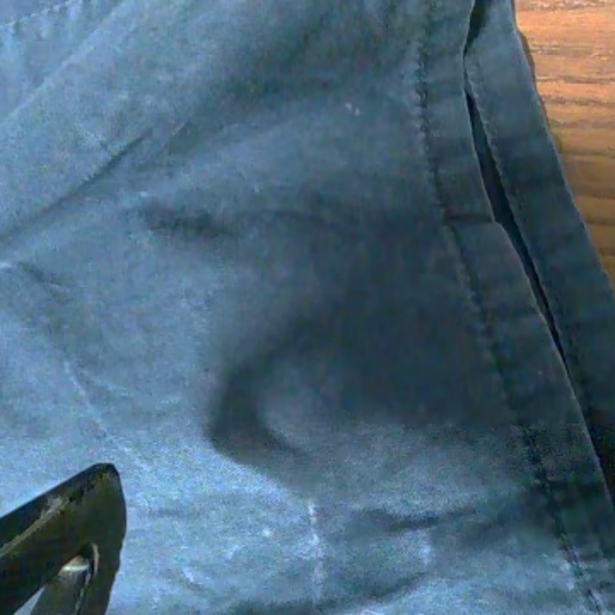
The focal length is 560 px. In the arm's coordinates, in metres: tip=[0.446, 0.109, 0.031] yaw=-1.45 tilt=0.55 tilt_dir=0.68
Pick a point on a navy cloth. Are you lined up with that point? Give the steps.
Navy cloth: pixel (212, 258)
Spot straight below the gripper: (419, 457)
Error right in the image ≈ -0.058 m
Error up in the image ≈ 0.048 m
Image right, in the arm's axes = (cos(yaw), sin(yaw)) = (cos(-1.45), sin(-1.45)) = (0.121, -0.993)
Image up, in the arm's axes = (-sin(yaw), cos(yaw)) = (0.993, 0.121)
Move = error right * image right + error up * image up = -0.058 * (0.121, -0.993) + 0.048 * (0.993, 0.121) = (0.041, 0.063) m
Target = tip + move = (0.446, 0.109) + (0.041, 0.063) = (0.487, 0.172) m
Length of the move = sqrt(0.041^2 + 0.063^2) = 0.075 m
Lined up (within 0.02 m)? 0.075 >= 0.02, so no
